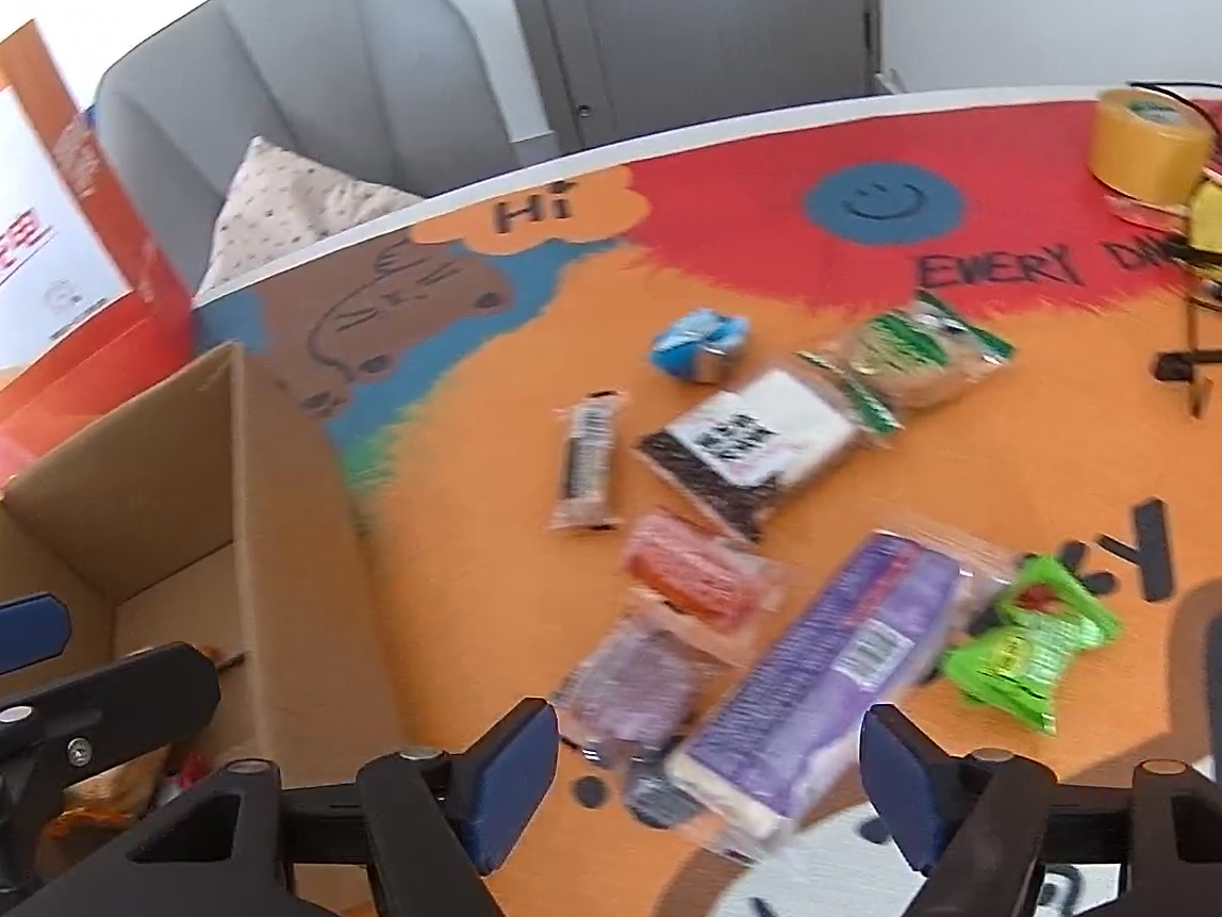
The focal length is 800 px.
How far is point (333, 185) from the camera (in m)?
0.789
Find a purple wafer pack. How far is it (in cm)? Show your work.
Location: (821, 676)
Edge pixels: (716, 811), (943, 547)
Size in the image = √((943 - 716)² + (811 - 547)²) = 348 px
Real size ≈ 11.4 cm
Distance = focal length · real size / size in the image = 800 · 11.4 / 348 = 26.2 cm
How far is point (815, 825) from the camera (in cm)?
24.4
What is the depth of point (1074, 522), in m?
0.294
